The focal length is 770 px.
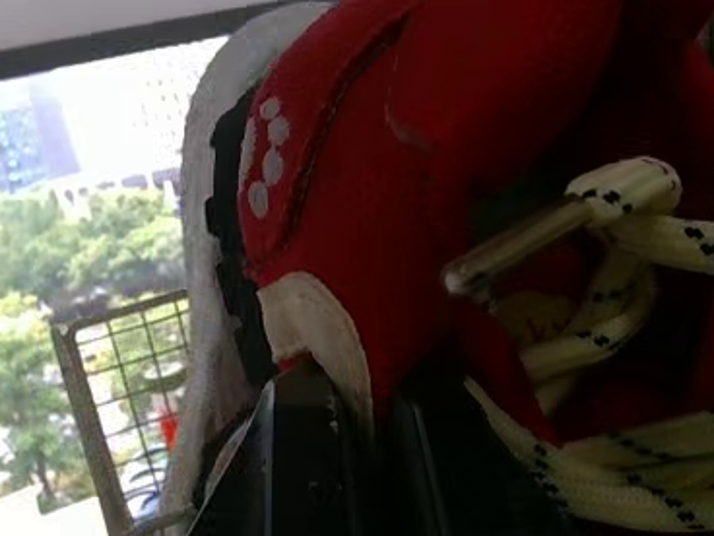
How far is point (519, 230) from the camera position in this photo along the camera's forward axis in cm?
8.2

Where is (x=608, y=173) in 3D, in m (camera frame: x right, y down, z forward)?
(0.026, -0.010, 0.085)

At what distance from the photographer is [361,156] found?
3.33 inches

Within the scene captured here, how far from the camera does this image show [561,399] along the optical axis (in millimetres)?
92

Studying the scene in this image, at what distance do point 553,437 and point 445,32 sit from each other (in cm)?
4.6

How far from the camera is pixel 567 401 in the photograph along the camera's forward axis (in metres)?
0.09

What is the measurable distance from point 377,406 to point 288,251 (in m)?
0.02

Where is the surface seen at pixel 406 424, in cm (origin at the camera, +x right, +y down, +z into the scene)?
(0.5, 1.5, 7.5)

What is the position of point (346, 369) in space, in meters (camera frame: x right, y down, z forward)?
(-0.001, 0.011, 0.083)

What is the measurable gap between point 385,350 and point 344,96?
0.03m

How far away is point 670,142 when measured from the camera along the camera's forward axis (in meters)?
0.10

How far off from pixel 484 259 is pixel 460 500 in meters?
0.03

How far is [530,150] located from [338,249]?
0.02 m

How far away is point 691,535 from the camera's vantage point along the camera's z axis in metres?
0.09

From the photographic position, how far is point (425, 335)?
81mm

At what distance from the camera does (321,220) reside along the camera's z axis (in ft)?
0.28

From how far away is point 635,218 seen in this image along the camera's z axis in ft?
0.28

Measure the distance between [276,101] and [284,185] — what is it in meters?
0.01
